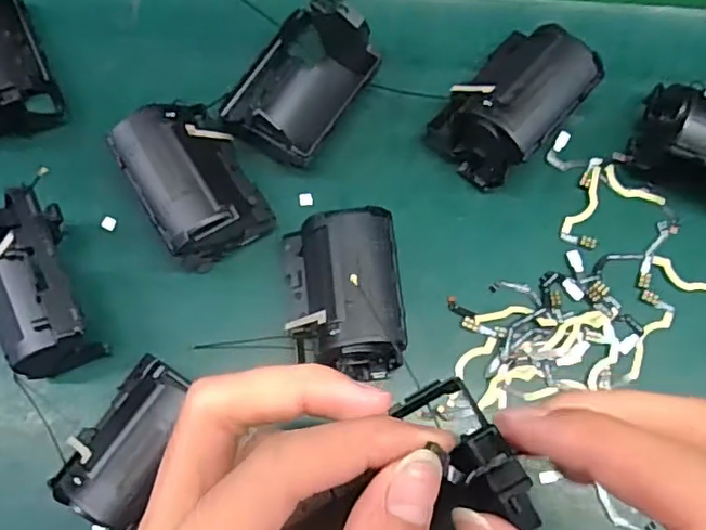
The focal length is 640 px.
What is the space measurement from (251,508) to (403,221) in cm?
20.0

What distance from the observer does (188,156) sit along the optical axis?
11.26 inches

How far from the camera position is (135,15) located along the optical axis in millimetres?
345

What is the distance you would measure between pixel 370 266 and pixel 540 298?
0.302ft

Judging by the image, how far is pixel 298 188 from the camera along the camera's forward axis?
12.82 inches

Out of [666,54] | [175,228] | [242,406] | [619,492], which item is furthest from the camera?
[666,54]

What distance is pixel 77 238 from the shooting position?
1.014ft

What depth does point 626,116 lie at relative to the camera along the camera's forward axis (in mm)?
336

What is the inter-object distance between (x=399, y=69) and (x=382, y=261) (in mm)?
120

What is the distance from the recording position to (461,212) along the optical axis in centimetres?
32.2

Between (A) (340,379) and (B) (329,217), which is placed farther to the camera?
(B) (329,217)

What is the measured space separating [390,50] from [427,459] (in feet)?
0.801

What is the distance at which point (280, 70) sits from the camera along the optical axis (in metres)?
0.335

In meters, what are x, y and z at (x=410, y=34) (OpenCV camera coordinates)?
(0.029, -0.115, 0.342)

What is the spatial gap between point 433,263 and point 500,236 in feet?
0.119

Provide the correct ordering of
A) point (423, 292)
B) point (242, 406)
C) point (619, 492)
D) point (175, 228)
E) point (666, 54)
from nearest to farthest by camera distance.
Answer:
point (619, 492) < point (242, 406) < point (175, 228) < point (423, 292) < point (666, 54)

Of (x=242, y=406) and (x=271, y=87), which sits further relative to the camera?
(x=271, y=87)

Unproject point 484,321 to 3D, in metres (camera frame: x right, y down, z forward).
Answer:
(0.062, 0.027, 0.302)

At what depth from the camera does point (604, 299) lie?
30.7cm

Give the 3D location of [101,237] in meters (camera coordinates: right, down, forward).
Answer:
(-0.121, -0.012, 0.313)

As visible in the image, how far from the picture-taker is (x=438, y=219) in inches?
12.64

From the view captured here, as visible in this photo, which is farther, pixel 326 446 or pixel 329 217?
pixel 329 217

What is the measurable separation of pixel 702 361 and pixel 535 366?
3.20 inches
